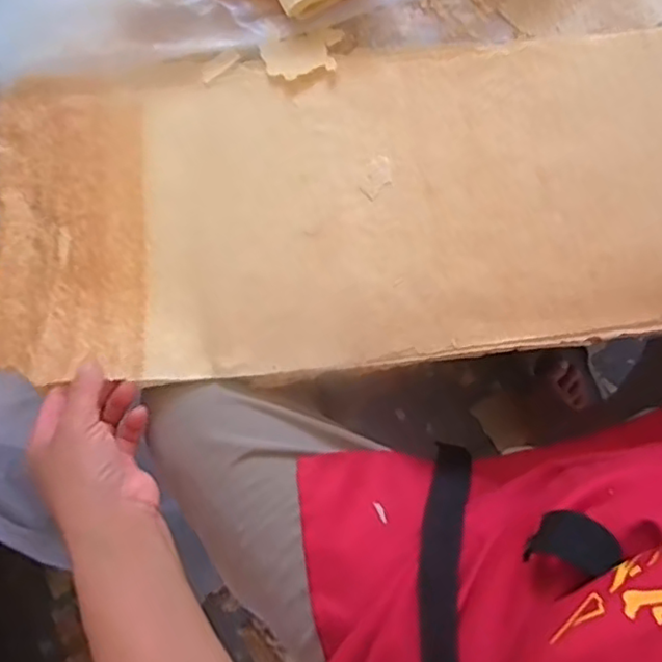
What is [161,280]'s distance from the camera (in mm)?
568

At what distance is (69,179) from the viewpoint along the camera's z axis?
60.4 cm

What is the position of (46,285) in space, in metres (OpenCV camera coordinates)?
(-0.231, -0.043, 0.583)

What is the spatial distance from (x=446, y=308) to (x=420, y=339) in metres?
0.034

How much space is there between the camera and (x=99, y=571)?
1.433ft

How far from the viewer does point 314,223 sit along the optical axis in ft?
1.811

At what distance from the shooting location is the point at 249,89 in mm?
579

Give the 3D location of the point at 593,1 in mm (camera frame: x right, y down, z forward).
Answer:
(251, -315, 573)

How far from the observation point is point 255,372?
54.9cm

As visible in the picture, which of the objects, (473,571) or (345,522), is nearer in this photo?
(473,571)

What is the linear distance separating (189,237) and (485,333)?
0.849 ft

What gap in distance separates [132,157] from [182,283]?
13.2 centimetres

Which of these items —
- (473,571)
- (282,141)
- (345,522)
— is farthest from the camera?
(282,141)

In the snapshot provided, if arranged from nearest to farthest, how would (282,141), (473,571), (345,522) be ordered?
(473,571) → (345,522) → (282,141)

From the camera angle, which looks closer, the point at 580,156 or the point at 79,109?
the point at 580,156

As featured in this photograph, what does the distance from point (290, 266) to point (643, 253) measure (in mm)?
297

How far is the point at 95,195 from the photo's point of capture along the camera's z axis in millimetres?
599

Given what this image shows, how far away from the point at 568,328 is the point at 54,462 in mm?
387

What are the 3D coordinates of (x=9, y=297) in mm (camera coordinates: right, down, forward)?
(-258, -33, 579)

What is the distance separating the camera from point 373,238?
54.8 centimetres

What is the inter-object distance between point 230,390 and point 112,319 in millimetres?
113

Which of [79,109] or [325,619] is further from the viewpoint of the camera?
[79,109]

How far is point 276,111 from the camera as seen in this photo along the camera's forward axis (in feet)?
1.876
